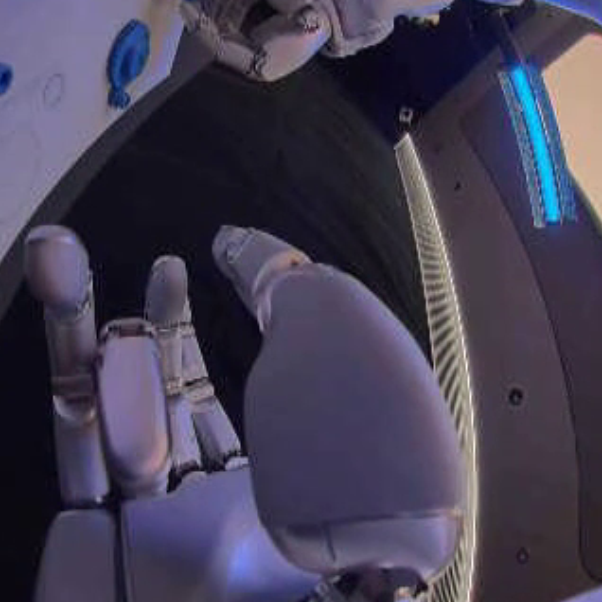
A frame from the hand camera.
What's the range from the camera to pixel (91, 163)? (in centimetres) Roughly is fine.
24

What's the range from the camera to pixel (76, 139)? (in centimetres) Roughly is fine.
17

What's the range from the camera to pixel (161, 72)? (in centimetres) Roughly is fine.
30

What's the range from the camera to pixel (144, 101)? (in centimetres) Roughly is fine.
32

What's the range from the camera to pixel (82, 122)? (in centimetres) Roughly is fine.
17

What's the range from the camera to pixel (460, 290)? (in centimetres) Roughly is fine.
204

